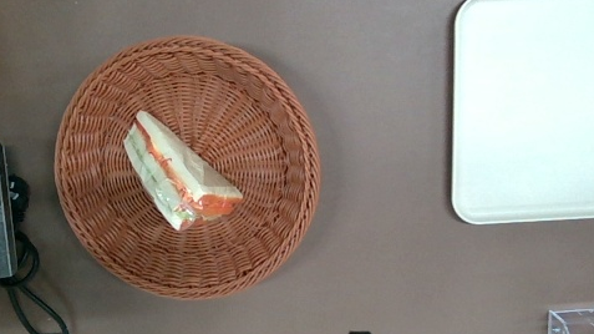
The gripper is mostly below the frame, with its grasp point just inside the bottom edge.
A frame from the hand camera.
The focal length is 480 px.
From the jaws, how far left or right is the round reddish-brown basket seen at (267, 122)?
Right: 1.1 centimetres

how far to strafe and how far to raise or lower to aim at the sandwich
Left: 7.7 centimetres, up: 0.6 centimetres

What distance separates the round reddish-brown basket from the camera?
55.6 centimetres

Tell me the up/down offset of the round reddish-brown basket relative to the end effector's line of sight in the wrist image.
Up: 5.0 centimetres

tcp to the sandwich along the approach axis, how far
31.9 centimetres

